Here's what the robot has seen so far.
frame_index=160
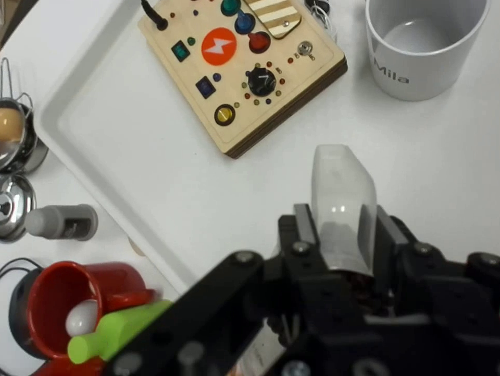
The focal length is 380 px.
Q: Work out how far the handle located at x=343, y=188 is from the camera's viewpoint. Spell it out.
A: one hundred seventy-four millimetres
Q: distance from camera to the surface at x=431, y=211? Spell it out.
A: three hundred forty-one millimetres
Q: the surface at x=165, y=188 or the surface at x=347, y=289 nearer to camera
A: the surface at x=347, y=289
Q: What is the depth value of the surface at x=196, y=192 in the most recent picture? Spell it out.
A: four hundred thirty-two millimetres
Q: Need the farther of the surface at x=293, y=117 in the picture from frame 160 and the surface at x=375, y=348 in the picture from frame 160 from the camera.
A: the surface at x=293, y=117 in the picture from frame 160
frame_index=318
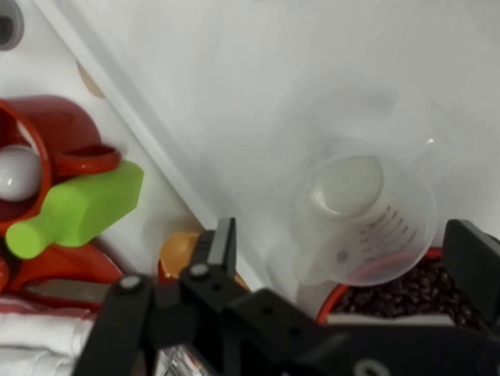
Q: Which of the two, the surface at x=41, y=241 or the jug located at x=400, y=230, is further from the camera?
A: the jug located at x=400, y=230
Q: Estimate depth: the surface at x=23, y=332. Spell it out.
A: three hundred twenty-four millimetres
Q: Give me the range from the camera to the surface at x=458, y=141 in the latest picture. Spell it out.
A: two hundred seventy-nine millimetres
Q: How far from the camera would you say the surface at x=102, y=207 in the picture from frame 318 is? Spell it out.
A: two hundred sixty-three millimetres
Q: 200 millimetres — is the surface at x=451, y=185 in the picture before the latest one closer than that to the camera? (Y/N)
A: N
